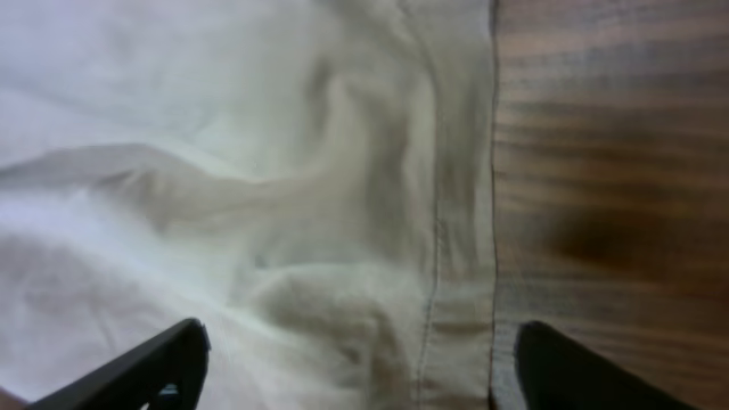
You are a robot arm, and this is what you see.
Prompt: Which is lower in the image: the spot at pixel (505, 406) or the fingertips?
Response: The spot at pixel (505, 406) is lower in the image.

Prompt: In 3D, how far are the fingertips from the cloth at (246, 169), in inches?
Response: It measures 4.2 inches.

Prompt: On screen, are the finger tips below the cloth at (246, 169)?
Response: Yes.

